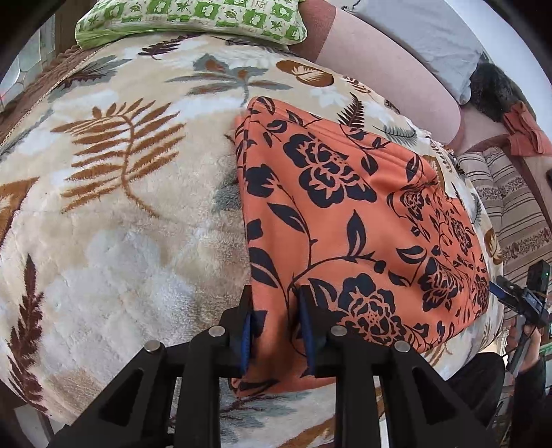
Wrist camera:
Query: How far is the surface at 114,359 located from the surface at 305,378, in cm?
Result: About 11.4 cm, straight-line.
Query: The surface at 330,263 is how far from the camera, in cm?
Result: 13.6 cm, roughly.
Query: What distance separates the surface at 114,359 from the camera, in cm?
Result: Depth: 8.4 cm.
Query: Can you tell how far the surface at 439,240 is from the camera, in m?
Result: 0.227 m or so.
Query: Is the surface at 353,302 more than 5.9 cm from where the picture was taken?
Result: yes
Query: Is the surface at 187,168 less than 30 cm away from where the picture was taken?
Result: yes
